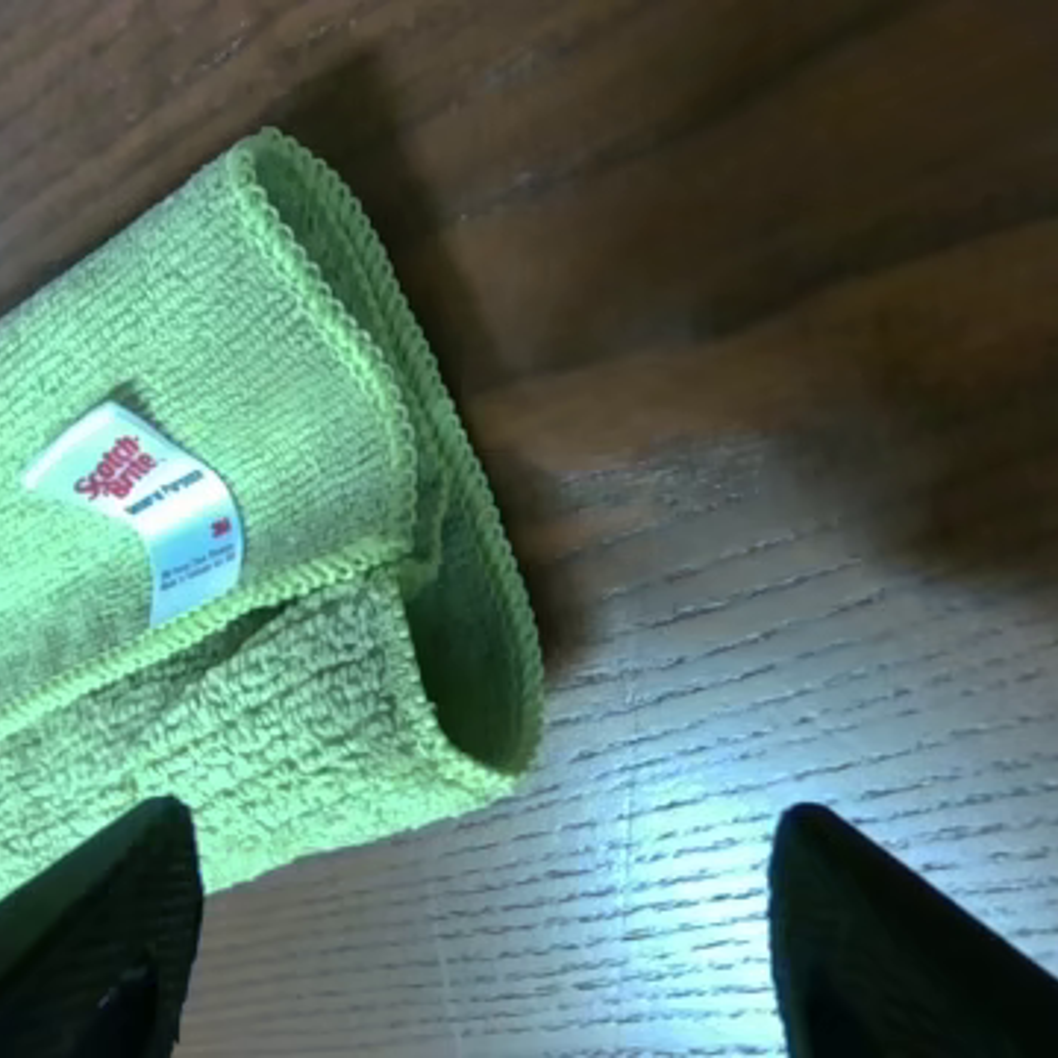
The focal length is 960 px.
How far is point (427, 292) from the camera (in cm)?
14.0
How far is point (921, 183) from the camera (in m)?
0.11
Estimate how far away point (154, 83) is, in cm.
15.3
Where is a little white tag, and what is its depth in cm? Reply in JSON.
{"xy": [116, 468], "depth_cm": 14.0}
